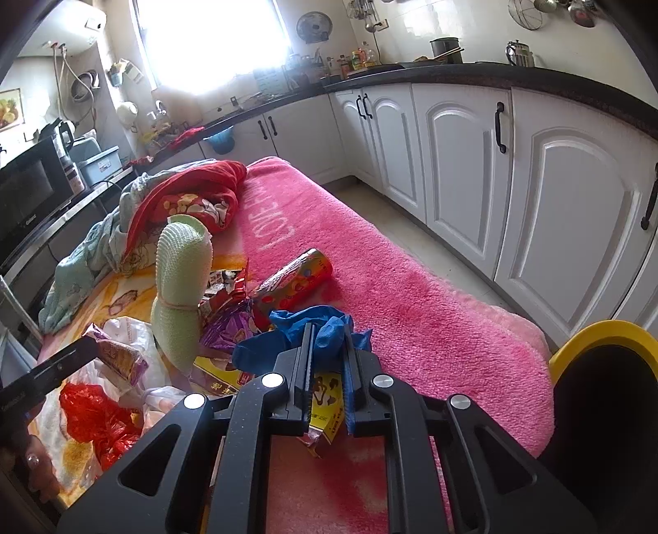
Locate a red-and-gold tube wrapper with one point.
(296, 277)
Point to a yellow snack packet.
(325, 403)
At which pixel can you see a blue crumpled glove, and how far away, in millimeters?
(330, 337), 103 mm
